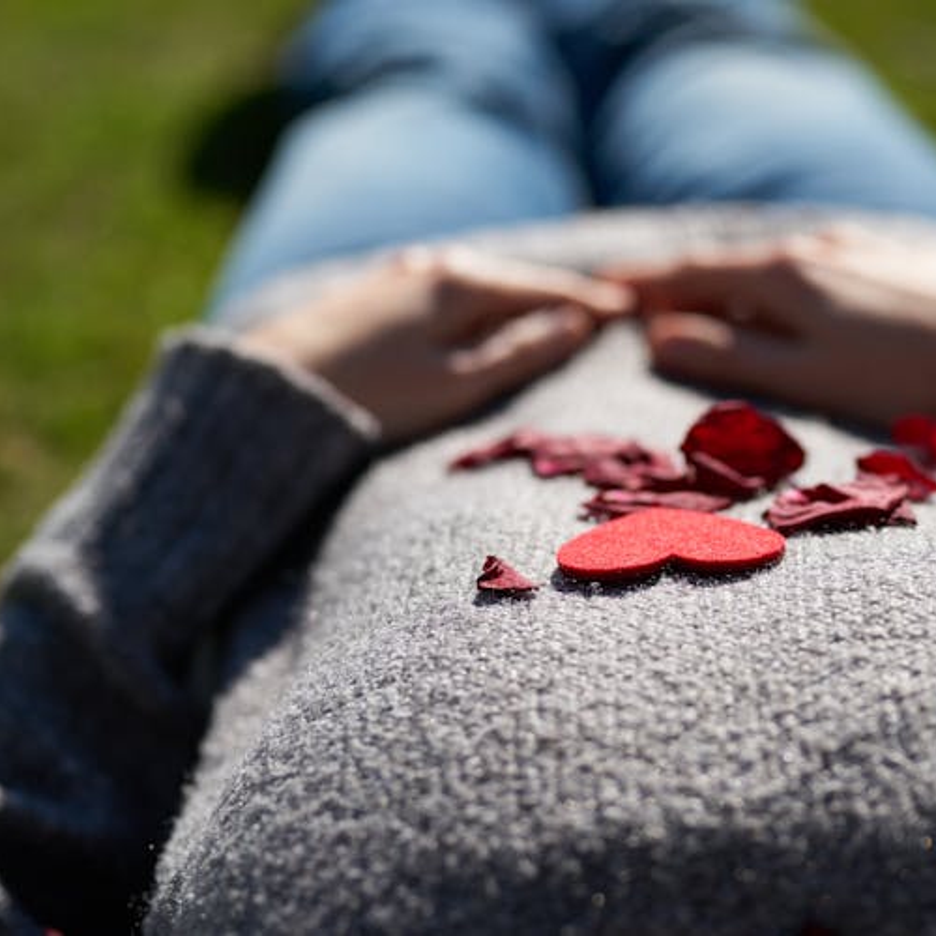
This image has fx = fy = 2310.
The z-distance from the camera to the spot at x=176, y=511 is 0.719m.
Looking through the camera, the red heart cutout at x=669, y=545 is about 0.590m away.
The distance from the camera to the spot at x=712, y=729 comes out to 0.534m.
The spot at x=186, y=395 lies at roughly 0.724m from the camera.
From the lens, the spot at x=49, y=648 is about 0.698m away.
